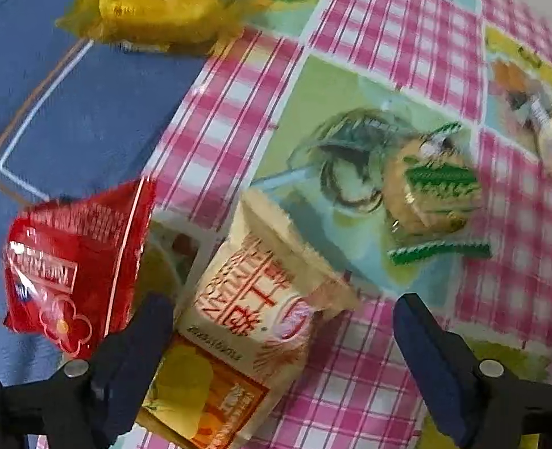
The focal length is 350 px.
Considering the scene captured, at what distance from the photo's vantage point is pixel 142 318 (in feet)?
0.276

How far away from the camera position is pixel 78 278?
103 millimetres

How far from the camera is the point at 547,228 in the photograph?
184 mm

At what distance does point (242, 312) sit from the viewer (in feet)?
0.383

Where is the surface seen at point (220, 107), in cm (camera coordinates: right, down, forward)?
(-3.0, -6.2, 17.7)

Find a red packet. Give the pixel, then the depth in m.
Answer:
(77, 264), 0.104 m

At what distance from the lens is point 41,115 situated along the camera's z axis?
0.164m

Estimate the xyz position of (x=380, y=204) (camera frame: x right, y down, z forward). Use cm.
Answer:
(5.3, -1.0, 17.3)

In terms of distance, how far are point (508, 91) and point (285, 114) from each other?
0.581 feet

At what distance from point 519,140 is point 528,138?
1.3 cm

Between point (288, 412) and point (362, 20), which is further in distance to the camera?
point (362, 20)

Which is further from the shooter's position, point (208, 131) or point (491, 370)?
point (208, 131)

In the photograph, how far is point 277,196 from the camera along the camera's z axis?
0.550 feet

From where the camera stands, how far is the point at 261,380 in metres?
0.117

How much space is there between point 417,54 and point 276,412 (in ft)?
0.754

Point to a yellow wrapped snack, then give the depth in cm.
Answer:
[157,8], 15.2 cm

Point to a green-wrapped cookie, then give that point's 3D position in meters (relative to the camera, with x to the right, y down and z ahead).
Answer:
(432, 185), at (0.076, -0.018, 0.156)

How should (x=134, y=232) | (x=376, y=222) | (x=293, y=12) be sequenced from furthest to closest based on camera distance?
(x=293, y=12) > (x=376, y=222) > (x=134, y=232)

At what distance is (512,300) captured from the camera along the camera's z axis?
0.551 feet
